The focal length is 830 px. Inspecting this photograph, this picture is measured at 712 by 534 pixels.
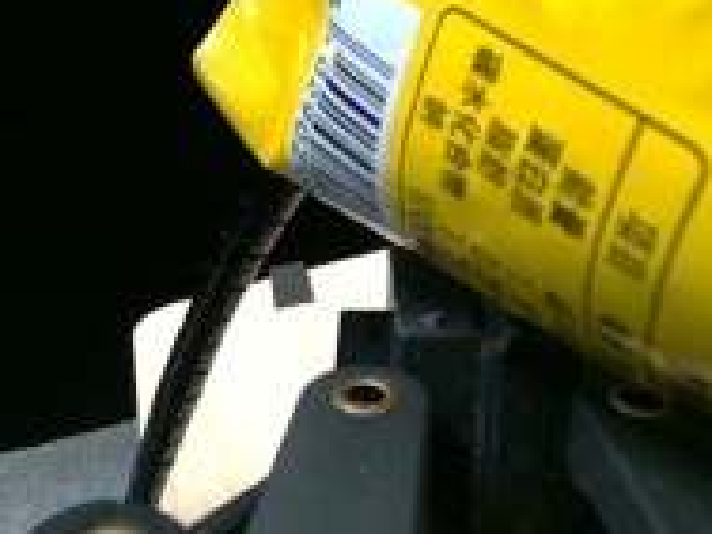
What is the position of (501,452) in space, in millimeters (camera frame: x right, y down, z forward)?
(15, 19, 86)

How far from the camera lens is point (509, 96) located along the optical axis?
0.214 ft

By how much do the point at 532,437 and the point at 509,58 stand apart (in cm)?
4.0

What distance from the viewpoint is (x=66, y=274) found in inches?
37.81

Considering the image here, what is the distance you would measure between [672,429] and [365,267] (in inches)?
15.26

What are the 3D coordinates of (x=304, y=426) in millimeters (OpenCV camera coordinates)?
(-4, 14, 73)

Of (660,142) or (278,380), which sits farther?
(278,380)

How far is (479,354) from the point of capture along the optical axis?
0.085 meters

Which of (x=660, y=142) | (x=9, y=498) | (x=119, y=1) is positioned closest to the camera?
(x=660, y=142)

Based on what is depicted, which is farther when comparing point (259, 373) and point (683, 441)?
point (259, 373)

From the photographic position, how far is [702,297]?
6.1cm

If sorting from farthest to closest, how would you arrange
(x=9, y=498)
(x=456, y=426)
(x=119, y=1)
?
(x=9, y=498)
(x=119, y=1)
(x=456, y=426)

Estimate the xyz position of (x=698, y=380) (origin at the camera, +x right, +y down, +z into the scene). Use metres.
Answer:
(0.028, 0.009, 0.067)

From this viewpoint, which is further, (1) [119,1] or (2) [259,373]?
(1) [119,1]

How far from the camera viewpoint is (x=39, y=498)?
129.6 cm

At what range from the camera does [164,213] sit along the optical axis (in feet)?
3.105

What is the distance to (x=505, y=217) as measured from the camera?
0.229 ft

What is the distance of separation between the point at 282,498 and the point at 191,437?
0.969 feet

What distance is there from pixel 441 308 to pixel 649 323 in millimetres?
27

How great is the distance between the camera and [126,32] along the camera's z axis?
807 mm

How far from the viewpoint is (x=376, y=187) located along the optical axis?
0.079m

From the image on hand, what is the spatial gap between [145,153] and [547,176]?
0.870 m
